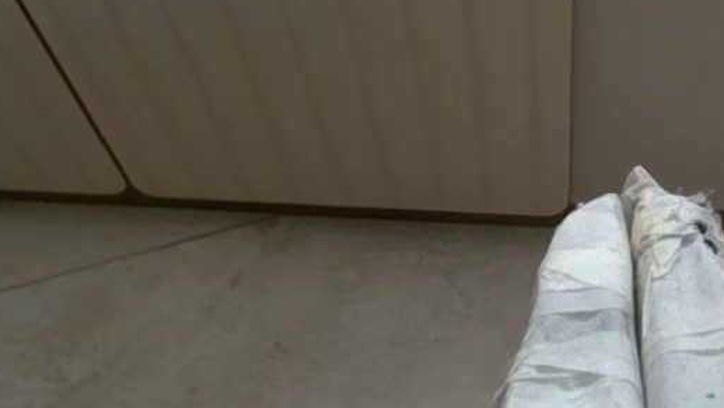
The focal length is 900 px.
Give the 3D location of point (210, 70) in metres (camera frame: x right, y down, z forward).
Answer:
(-0.117, -0.107, 0.787)

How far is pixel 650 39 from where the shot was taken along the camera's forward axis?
683 mm

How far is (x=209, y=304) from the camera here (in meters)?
0.918

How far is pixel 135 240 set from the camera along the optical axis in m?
0.986

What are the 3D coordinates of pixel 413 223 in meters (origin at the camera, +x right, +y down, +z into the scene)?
(0.057, 0.021, 0.941)

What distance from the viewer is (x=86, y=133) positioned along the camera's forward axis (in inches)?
34.85

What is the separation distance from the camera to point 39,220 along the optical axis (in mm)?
1022

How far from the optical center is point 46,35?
0.794 m

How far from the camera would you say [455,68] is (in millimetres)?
725

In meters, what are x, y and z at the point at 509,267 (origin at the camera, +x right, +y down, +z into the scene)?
(0.147, 0.063, 0.884)

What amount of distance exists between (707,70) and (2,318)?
70.1 cm

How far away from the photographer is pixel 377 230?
943 mm

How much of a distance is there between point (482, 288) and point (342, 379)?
0.524 feet

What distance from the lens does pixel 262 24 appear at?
2.407 feet

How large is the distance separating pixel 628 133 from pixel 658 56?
0.094 m

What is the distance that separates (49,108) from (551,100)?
44.1 centimetres
